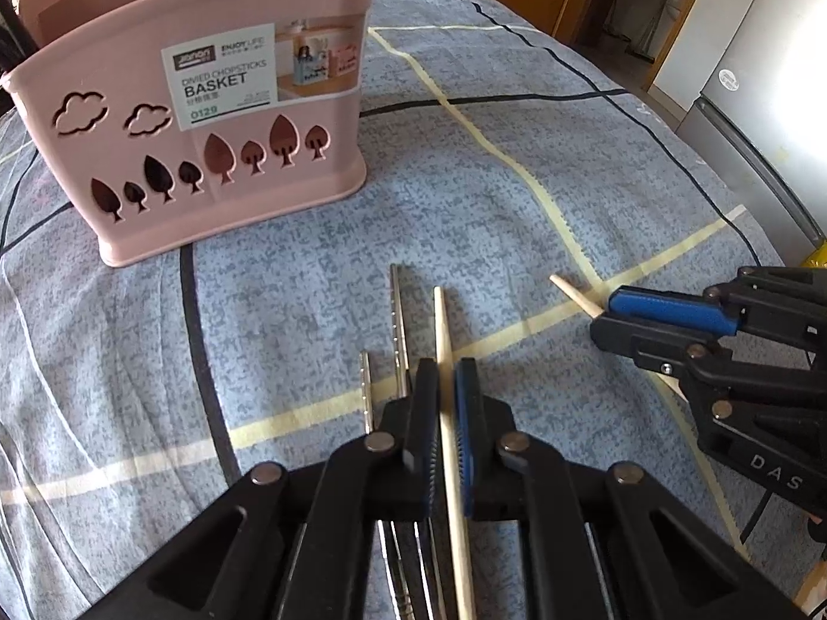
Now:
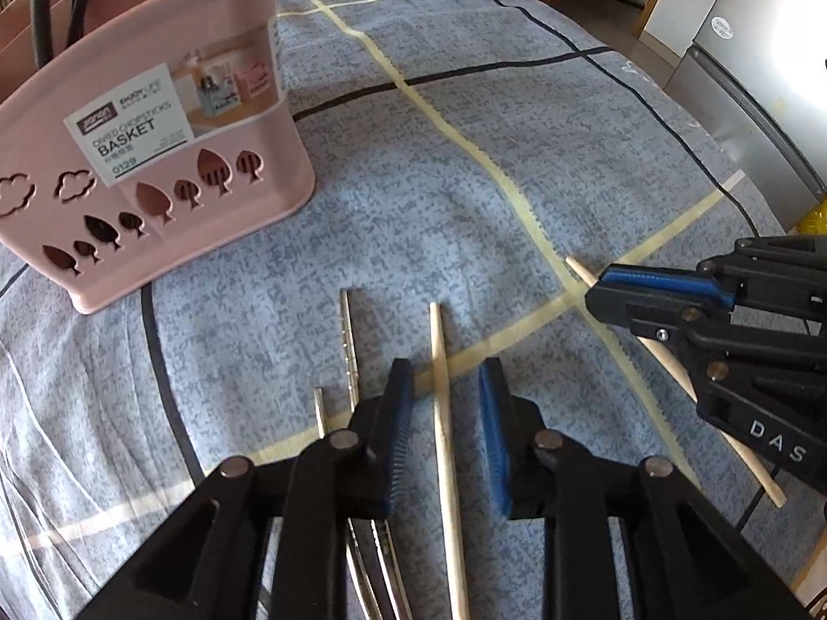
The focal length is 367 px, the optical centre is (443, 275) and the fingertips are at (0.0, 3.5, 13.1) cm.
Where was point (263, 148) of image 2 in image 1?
[333, 127]
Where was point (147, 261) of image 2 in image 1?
[193, 220]
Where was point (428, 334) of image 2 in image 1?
[472, 311]
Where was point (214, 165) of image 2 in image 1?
[284, 135]
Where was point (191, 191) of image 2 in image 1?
[256, 156]
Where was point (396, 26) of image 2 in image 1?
[438, 52]
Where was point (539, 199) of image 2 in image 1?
[569, 206]
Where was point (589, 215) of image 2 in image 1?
[611, 224]
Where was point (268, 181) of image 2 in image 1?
[329, 160]
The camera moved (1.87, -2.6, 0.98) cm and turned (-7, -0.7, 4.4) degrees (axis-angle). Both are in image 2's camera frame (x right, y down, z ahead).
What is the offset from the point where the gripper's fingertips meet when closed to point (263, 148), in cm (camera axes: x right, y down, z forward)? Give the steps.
In image 1: (333, 127)
Lens distortion: significant, but it mostly cancels in the depth
With the camera's turn undone = (333, 127) rotated by (7, 0.7, -4.4) degrees = (318, 82)
Parallax in y = 82 - 148 = -66 px
Pixels from centre = 82 - 275 = -193 px
Depth = (focal length * move down - pixels from centre * move ahead) / parallax = (367 * (-2.6) - (-193) * 0.98) / (-66) = (-954.2 - (-189.14)) / (-66) = -765.06 / (-66) = 11.6 cm
Right of the camera ≈ -6.5 cm
Down from the camera ≈ -4.6 cm
Offset = (right, down, depth) - fingertips = (-6.5, -4.6, 11.6) - (0.0, 3.5, 13.1) = (-6.5, -8.1, -1.5) cm
Between the fingers? no
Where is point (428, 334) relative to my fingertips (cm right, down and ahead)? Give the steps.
In image 1: (472, 311)
Lens distortion: small
With the camera's turn undone = (472, 311) rotated by (7, 0.7, -4.4) degrees = (477, 264)
Parallax in y = 264 - 334 = -70 px
Pixels from centre = 264 - 275 = -11 px
Depth = (focal length * move down - pixels from centre * move ahead) / parallax = (367 * (-2.6) - (-11) * 0.98) / (-70) = (-954.2 - (-10.78)) / (-70) = -943.42 / (-70) = 13.5 cm
Right of the camera = (x - centre x) * depth / focal length = (428 - 443) * 13.5 / 367 = -0.6 cm
Down from the camera = (y - centre y) * depth / focal length = (334 - 275) * 13.5 / 367 = 2.2 cm
Offset = (right, down, depth) - fingertips = (-0.6, 2.2, 13.5) - (0.0, 3.5, 13.1) = (-0.6, -1.3, 0.4) cm
Between the fingers? maybe
